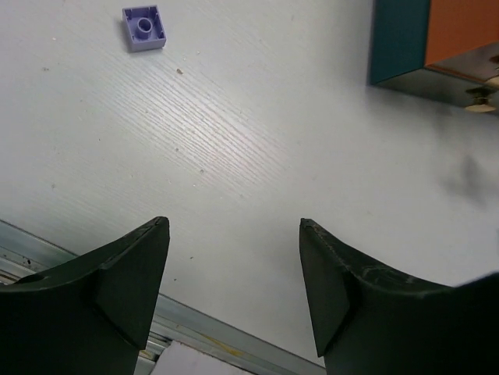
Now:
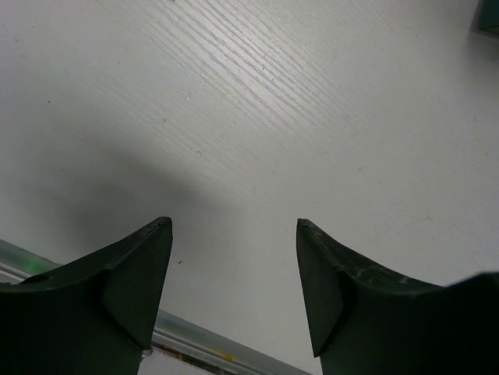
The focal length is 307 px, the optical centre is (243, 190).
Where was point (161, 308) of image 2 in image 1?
[177, 301]
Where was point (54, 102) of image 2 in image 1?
[102, 139]
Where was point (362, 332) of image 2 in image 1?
on the gripper
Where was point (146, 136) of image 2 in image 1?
[165, 160]
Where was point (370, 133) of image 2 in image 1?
[317, 153]
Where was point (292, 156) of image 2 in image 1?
[266, 171]
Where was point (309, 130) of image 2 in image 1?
[275, 152]
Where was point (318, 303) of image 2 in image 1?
on the gripper
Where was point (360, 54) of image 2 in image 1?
[301, 101]
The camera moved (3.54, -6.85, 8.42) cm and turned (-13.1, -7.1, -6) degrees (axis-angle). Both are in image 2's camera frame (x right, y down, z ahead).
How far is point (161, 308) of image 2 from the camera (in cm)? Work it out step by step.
Same point in image 1: (177, 301)
Lens distortion: small
Without the rotation = (177, 301) rotated by (13.1, 7.1, 6) degrees = (211, 220)
Shift in y = 220 - 308 = -88 px
Pixels from centre = 220 - 190 = 30 px
Depth = (focal length * move down - pixels from centre * move ahead) / shift = (307 * (-6.85) - 30 * 8.42) / (-88) = (-2102.95 - 252.6) / (-88) = -2355.55 / (-88) = 26.8 cm
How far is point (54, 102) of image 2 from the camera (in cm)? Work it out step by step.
Same point in image 1: (102, 139)
Lens distortion: small
Without the rotation = (102, 139) rotated by (13.1, 7.1, 6) degrees = (148, 54)
Shift in x = 148 - 54 = 94 px
Pixels from centre = 148 - 243 = -95 px
Depth = (focal length * move right - pixels from centre * move ahead) / shift = (307 * 3.54 - (-95) * 8.42) / 94 = (1086.78 - (-799.9)) / 94 = 1886.68 / 94 = 20.1 cm
